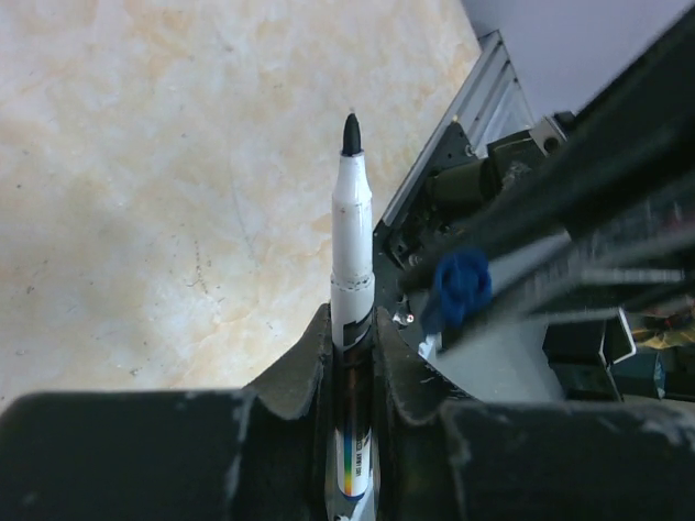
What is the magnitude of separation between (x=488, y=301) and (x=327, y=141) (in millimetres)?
272

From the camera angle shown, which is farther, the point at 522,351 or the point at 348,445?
the point at 522,351

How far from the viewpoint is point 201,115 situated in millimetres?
268

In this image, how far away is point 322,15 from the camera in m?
0.35

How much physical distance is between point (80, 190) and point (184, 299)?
0.257 feet

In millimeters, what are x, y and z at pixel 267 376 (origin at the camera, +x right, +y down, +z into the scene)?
(-16, 24, 87)

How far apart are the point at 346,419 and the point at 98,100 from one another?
0.697 feet

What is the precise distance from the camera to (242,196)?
286 millimetres

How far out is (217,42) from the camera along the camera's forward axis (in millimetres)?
279

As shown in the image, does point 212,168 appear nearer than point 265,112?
Yes

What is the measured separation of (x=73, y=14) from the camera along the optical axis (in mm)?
220

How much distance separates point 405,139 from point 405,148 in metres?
0.01

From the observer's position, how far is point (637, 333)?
0.75 metres

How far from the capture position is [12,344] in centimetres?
19.4

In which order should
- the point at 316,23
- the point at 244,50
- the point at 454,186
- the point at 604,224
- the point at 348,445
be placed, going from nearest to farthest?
the point at 604,224, the point at 348,445, the point at 244,50, the point at 316,23, the point at 454,186

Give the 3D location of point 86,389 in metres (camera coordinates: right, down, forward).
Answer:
(-0.130, 0.064, 0.213)

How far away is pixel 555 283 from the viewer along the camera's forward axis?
10.1cm

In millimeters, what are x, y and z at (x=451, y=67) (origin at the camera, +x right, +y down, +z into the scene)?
(121, -225, 497)

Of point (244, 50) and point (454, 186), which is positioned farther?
point (454, 186)

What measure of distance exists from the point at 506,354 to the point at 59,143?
0.50 metres

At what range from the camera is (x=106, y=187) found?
0.23 meters

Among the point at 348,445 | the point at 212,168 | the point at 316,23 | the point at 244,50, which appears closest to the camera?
the point at 348,445

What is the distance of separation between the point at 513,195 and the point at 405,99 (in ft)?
1.16
